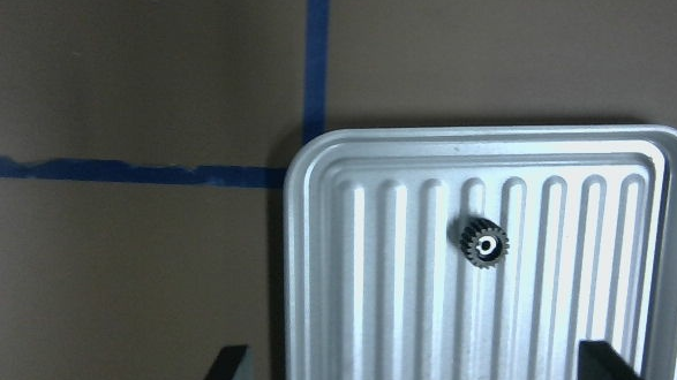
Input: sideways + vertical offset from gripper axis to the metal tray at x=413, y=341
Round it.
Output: Right: 1 cm, then down: 5 cm
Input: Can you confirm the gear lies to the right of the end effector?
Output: Yes
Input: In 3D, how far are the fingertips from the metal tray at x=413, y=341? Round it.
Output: 12 cm
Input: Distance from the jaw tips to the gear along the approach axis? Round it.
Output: 11 cm
